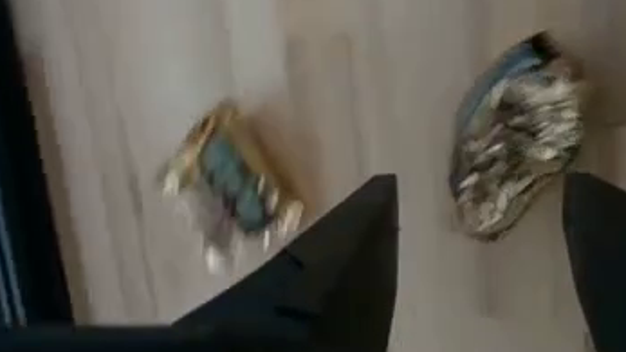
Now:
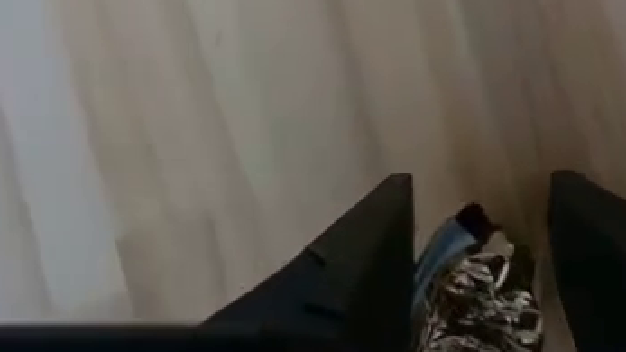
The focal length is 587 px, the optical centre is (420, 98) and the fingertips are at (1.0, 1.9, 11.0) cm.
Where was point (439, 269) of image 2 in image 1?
[503, 82]
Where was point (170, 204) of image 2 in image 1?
[322, 24]
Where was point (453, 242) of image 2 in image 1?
[520, 62]
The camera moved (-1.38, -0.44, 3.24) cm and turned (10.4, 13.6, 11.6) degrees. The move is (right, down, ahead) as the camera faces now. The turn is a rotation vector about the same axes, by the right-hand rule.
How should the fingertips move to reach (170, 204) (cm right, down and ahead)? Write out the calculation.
In image 1: (322, 24)
Lens distortion: small
With the camera's turn undone = (322, 24) rotated by (-10.4, -13.6, -11.6) degrees = (168, 167)
Disparity in y = 167 - 204 = -37 px
Pixels from centre = 167 - 98 = 69 px
Depth = (focal length * move down - pixels from centre * move ahead) / disparity = (587 * (-0.44) - 69 * 3.24) / (-37) = (-258.28 - 223.56) / (-37) = -481.84 / (-37) = 13.0 cm
Right of the camera = (x - centre x) * depth / focal length = (170 - 420) * 13.0 / 587 = -5.5 cm
Down from the camera = (y - centre y) * depth / focal length = (204 - 98) * 13.0 / 587 = 2.3 cm
Offset = (right, down, depth) - fingertips = (-5.5, 2.3, 13.0) - (1.0, 1.9, 11.0) = (-6.5, 0.4, 2.0) cm
Would the fingertips close on that exact spot? no
